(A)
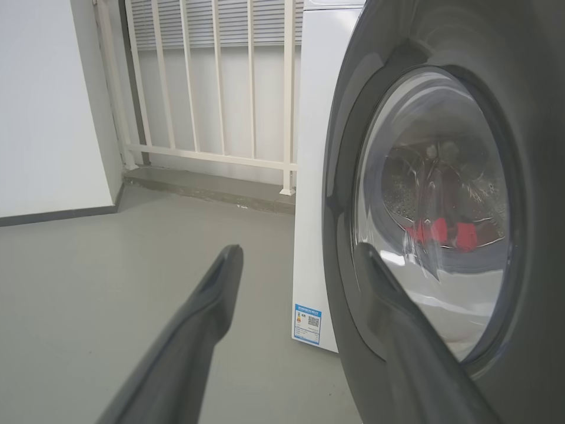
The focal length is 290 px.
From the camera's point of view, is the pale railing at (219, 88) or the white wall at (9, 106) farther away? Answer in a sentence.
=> Comparing the white wall at (9, 106) with the pale railing at (219, 88), the object at greater depth is the pale railing.
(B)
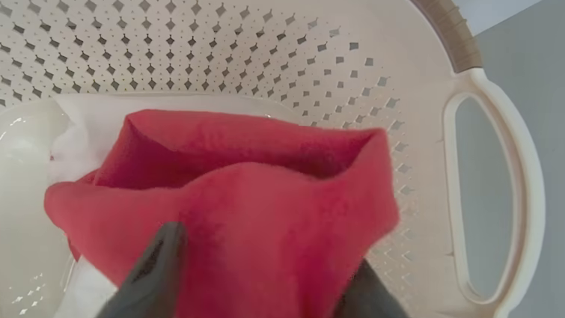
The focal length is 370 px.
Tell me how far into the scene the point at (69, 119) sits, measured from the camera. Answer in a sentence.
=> Relative to the camera, the point at (69, 119) sits at a depth of 0.25 meters.
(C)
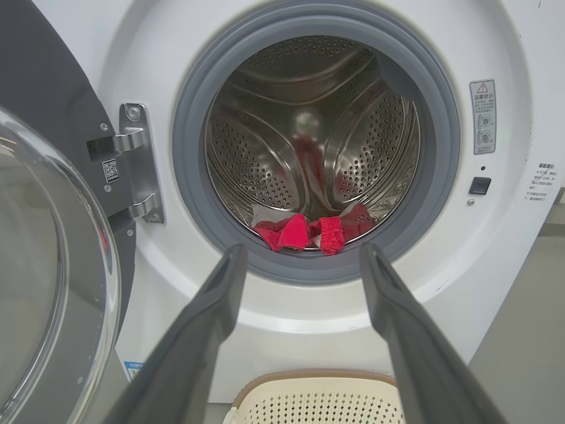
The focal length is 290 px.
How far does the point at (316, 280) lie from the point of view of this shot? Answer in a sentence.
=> The range from the camera to the point at (316, 280) is 0.41 meters.
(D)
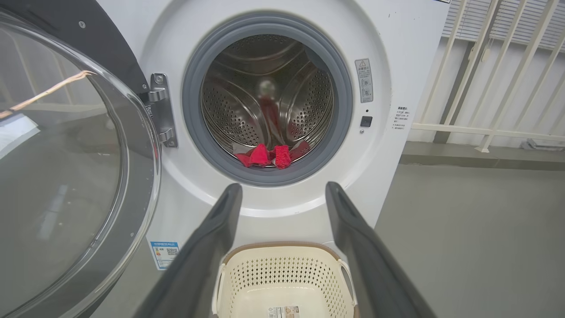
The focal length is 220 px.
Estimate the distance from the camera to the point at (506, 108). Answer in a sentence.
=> The distance between the lens and the point at (506, 108) is 1.28 meters.
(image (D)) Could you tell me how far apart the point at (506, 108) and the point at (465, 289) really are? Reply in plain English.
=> Straight-line distance, the point at (506, 108) to the point at (465, 289): 1.25 meters.
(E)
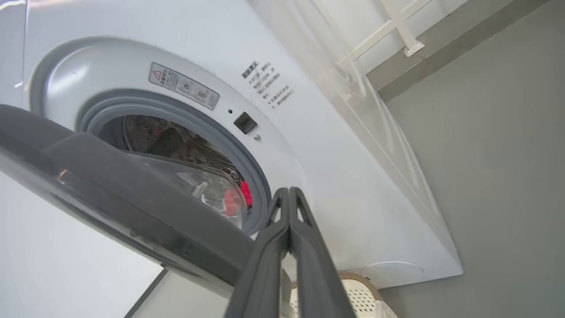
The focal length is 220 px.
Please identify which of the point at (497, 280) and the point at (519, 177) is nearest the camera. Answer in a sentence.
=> Comparing how far the point at (497, 280) and the point at (519, 177) are from the camera, the nearer is the point at (497, 280).
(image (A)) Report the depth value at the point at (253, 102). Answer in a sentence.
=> The point at (253, 102) appears at a camera distance of 1.30 meters.
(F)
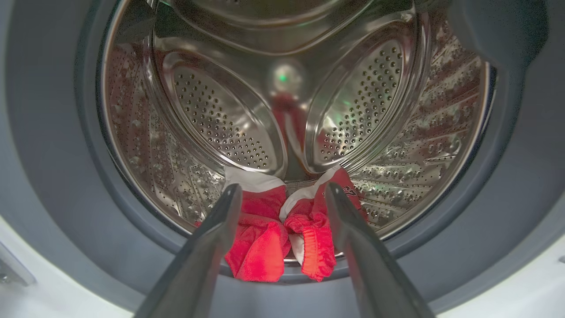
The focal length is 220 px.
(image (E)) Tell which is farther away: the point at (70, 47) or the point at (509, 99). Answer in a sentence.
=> Between the point at (70, 47) and the point at (509, 99), the one lying at greater depth is the point at (509, 99).
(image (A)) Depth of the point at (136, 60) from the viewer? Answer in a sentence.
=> The point at (136, 60) has a depth from the camera of 1.40 meters.
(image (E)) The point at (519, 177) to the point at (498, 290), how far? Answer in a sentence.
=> The point at (519, 177) and the point at (498, 290) sit about 0.24 meters from each other.
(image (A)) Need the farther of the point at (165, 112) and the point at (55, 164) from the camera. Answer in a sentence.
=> Of the pair the point at (165, 112) and the point at (55, 164), the one farther out is the point at (165, 112).
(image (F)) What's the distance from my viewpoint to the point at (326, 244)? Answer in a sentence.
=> The scene depth at the point at (326, 244) is 0.23 meters.
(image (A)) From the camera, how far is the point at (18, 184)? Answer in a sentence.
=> Looking through the camera, the point at (18, 184) is about 1.13 meters away.
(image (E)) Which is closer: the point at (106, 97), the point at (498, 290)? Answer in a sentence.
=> Of the point at (498, 290) and the point at (106, 97), the one nearer the lens is the point at (106, 97).
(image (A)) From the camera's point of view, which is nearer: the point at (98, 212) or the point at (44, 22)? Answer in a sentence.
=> Between the point at (98, 212) and the point at (44, 22), the one that comes first in depth is the point at (44, 22).
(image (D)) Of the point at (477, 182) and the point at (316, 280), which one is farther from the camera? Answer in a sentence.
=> Of the point at (316, 280) and the point at (477, 182), the more remote from the camera is the point at (477, 182).
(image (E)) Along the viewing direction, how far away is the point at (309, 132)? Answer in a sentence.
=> The z-distance from the camera to the point at (309, 132) is 0.23 meters.
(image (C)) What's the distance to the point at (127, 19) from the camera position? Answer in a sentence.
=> The z-distance from the camera to the point at (127, 19) is 0.27 meters.
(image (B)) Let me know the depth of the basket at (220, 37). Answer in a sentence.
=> The estimated depth of the basket at (220, 37) from the camera is 0.23 meters.
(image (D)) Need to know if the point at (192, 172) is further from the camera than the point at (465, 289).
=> nope
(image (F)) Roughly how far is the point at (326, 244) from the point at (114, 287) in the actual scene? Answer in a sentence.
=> The distance of the point at (326, 244) from the point at (114, 287) is about 0.18 meters.
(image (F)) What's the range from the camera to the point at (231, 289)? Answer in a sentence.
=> The point at (231, 289) lies at roughly 0.21 meters from the camera.
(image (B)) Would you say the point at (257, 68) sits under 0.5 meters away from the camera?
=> yep
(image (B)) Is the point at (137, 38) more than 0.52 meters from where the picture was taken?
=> nope
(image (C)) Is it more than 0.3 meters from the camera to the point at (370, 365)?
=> yep
